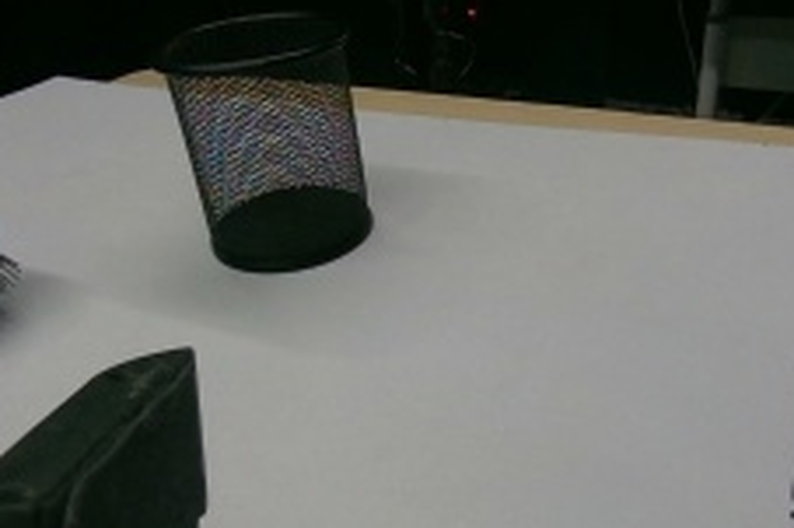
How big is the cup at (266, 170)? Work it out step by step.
True span: about 12.2 cm
Opposite edges: (247, 20), (280, 269)
Span in the image = sqrt((280 - 247)^2 + (269 - 20)^2) = 251 px
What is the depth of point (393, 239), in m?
0.378
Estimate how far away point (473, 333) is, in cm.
30.8
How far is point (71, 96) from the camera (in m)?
0.624
